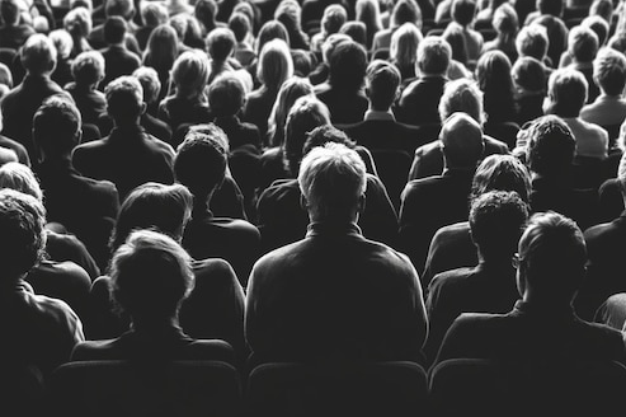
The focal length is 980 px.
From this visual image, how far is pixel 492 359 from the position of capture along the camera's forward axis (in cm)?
308

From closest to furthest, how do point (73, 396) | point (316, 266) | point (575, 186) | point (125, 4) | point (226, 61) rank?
point (73, 396)
point (316, 266)
point (575, 186)
point (226, 61)
point (125, 4)

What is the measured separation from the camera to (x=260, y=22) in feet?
41.0

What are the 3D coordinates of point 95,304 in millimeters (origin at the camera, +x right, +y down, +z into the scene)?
(-900, 398, 4098)

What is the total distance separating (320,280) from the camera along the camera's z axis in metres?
3.57

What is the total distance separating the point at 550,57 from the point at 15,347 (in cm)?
737

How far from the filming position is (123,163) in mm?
5893

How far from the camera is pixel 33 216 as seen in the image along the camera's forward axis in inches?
142

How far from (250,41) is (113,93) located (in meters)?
4.56

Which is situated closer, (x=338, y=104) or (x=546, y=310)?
(x=546, y=310)

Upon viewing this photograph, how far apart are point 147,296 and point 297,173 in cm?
221

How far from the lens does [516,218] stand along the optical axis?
378cm

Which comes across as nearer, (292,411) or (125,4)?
(292,411)

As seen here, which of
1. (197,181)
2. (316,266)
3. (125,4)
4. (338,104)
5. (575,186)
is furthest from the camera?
(125,4)

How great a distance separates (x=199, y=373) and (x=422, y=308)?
1.00m

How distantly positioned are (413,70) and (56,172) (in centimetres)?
392

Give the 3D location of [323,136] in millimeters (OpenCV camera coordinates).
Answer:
(52, -367, 5008)

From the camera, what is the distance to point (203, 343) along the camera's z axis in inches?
129

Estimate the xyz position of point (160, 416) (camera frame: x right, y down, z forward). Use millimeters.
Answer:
(-463, 631, 3002)

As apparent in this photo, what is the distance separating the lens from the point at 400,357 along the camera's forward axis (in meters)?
3.58

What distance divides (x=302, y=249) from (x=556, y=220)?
3.04 feet

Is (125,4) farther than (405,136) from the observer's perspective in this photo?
Yes

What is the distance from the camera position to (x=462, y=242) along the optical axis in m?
4.47
